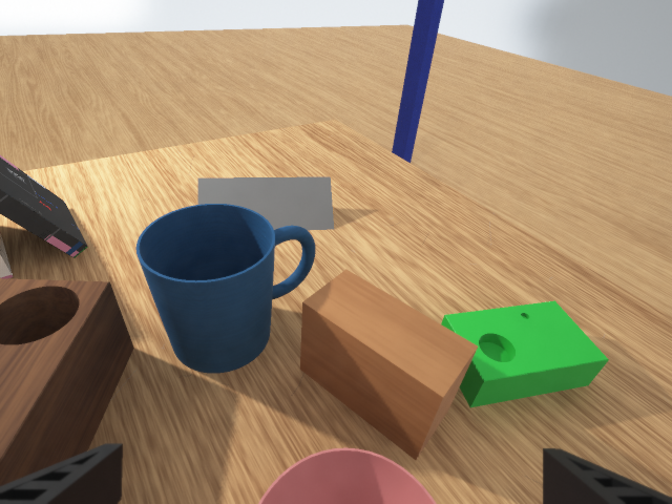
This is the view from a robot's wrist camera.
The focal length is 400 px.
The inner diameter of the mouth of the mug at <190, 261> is 3.0 in.
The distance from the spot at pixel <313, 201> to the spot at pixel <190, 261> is 6.3 in.
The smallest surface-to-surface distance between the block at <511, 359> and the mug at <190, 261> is 4.0 in.
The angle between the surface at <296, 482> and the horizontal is 64 degrees.
